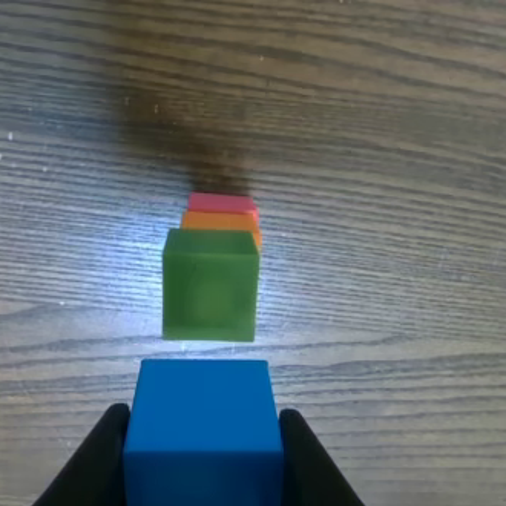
the green cube at (209, 255) aperture needed: 28 mm
